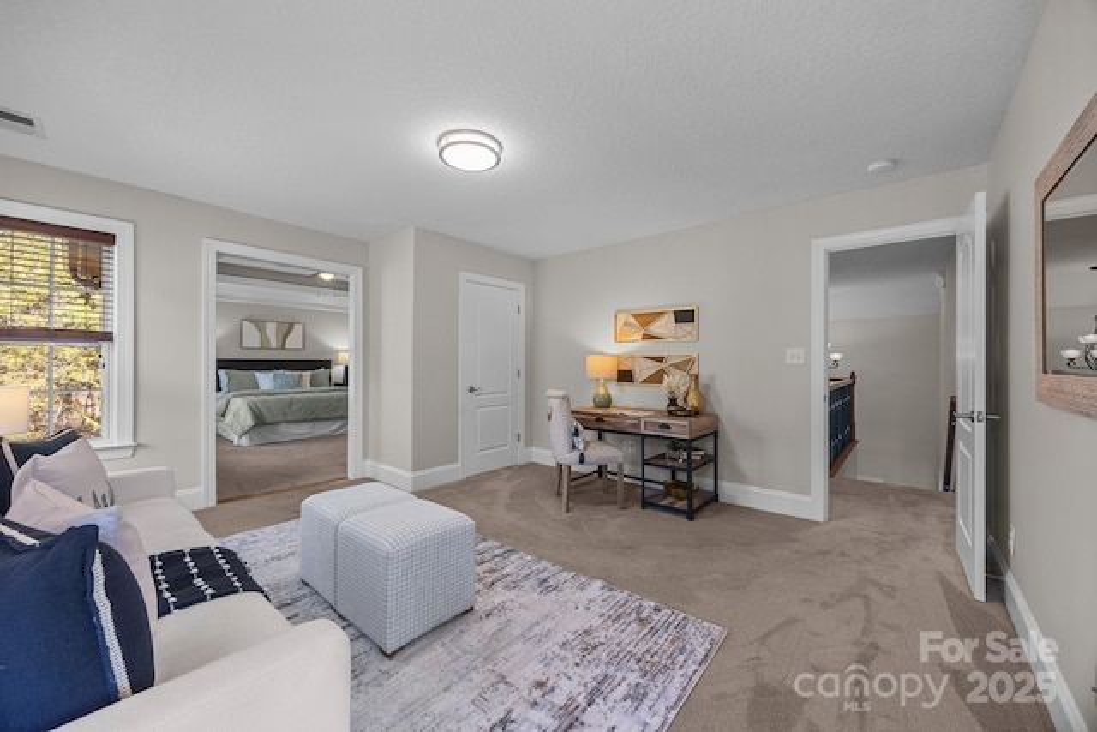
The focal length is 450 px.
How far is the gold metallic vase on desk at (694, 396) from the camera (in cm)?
376.8
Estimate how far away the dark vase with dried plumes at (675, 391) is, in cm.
381.1
